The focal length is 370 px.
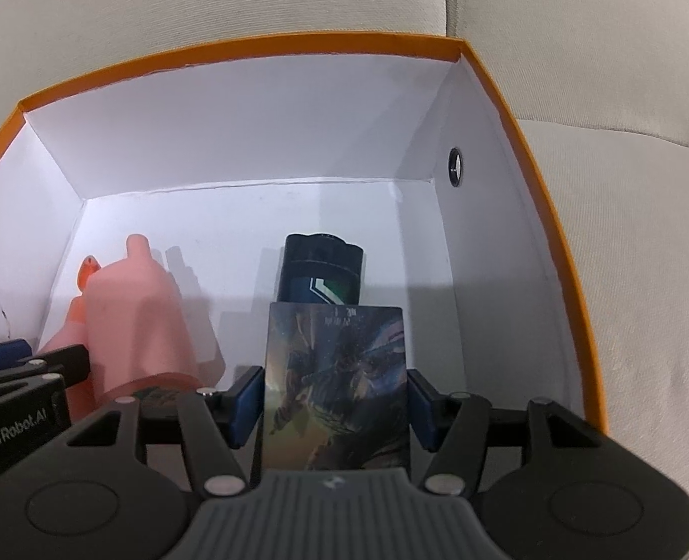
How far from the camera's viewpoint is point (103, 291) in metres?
0.165

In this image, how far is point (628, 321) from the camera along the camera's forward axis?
0.210m

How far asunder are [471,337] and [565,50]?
0.343 m

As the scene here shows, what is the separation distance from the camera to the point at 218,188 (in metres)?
0.258

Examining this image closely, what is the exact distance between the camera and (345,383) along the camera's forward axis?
12.3 centimetres

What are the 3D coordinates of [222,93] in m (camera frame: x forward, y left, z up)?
(0.187, 0.069, 0.107)

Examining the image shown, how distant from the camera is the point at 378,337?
130mm

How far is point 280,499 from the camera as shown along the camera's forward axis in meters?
0.051

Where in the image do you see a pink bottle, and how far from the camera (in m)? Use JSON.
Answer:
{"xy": [136, 321], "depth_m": 0.157}

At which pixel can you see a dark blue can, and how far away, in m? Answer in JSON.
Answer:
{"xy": [319, 270], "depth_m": 0.186}

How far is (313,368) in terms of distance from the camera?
125mm

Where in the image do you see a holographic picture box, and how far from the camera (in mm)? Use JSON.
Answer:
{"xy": [337, 380], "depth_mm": 124}

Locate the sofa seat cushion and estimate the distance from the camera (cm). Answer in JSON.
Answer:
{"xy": [643, 275], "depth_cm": 22.9}

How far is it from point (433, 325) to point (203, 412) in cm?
15.2

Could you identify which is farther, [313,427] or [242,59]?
[242,59]

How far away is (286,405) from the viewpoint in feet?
0.392

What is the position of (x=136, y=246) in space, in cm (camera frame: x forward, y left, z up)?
(18.6, 11.6, 1.9)

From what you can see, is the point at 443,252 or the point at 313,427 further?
the point at 443,252

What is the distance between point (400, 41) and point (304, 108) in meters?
0.069

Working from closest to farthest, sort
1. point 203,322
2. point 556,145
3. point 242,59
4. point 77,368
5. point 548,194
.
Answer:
point 548,194
point 77,368
point 242,59
point 203,322
point 556,145

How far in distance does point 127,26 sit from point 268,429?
382mm
